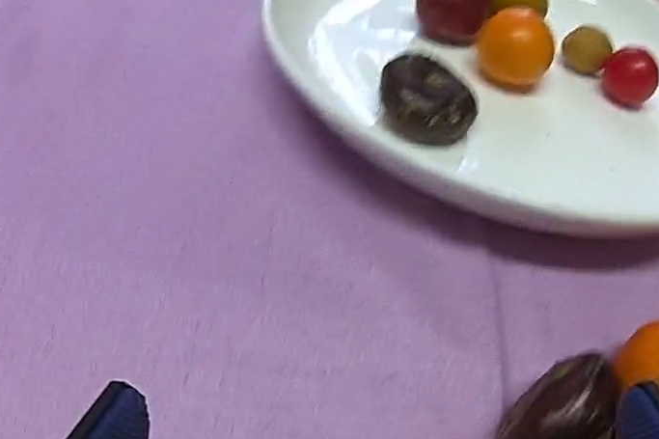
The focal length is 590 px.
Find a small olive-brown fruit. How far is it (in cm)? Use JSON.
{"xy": [586, 49], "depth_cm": 29.1}
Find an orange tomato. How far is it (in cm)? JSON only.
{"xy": [514, 49], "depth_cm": 26.2}
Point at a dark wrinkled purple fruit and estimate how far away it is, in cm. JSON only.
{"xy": [425, 98], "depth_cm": 23.1}
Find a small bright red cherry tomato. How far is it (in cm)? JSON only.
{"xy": [630, 75], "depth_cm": 27.3}
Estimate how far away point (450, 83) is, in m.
0.24
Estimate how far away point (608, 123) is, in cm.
27.9
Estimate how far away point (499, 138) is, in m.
0.26
